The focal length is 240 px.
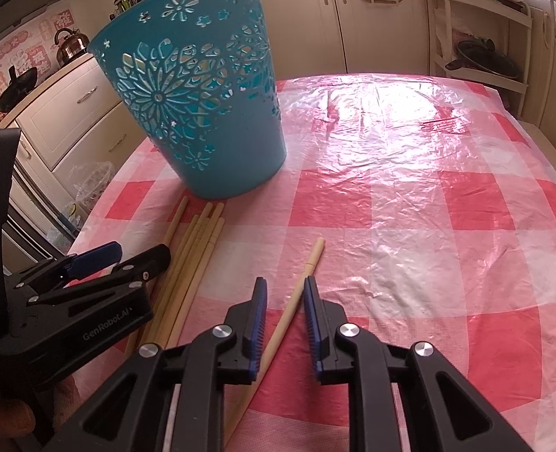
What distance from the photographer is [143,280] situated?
129mm

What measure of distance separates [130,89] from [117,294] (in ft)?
0.385

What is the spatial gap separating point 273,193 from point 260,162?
1.00 inches

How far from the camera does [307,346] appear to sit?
111 millimetres

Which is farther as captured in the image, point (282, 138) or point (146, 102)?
point (282, 138)

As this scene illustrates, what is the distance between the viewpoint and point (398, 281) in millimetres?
118

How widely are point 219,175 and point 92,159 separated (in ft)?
3.851

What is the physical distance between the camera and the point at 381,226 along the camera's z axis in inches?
5.61

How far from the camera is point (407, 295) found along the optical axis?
112 mm

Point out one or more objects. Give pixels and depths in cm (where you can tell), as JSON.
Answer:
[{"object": "perforated teal plastic bucket", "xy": [192, 96], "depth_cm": 12.0}, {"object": "lone chopstick", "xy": [306, 273]}]

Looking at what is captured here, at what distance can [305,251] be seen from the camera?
147 mm

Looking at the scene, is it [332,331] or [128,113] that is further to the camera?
[128,113]

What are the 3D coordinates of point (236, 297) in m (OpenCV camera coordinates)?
(-0.025, 0.042, 0.139)

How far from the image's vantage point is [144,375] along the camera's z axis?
0.053 m

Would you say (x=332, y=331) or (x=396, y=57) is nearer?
(x=332, y=331)

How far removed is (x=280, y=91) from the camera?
0.306m

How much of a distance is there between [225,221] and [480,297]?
178 millimetres

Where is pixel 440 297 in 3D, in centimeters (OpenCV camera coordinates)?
(8.6, 3.8, 10.4)
